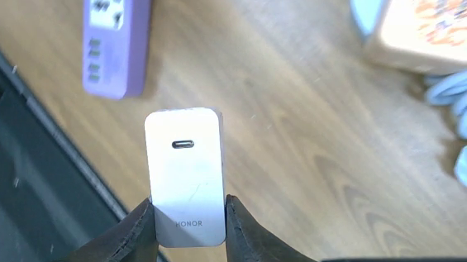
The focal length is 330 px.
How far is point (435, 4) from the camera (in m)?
0.16
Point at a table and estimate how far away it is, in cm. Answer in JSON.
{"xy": [293, 143], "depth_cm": 28.5}
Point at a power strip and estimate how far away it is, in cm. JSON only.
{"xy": [117, 27], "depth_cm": 28.4}
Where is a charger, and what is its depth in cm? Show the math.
Pixel: (184, 177)
Endpoints: (182, 109), (188, 247)
Size in the image = √((188 - 182)² + (247 - 109)²) = 138 px
Actual size ≈ 5.5 cm
Depth = focal length × actual size / size in the image = 330 × 5.5 / 138 = 13.2 cm
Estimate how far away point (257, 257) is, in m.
0.08
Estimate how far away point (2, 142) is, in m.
0.40
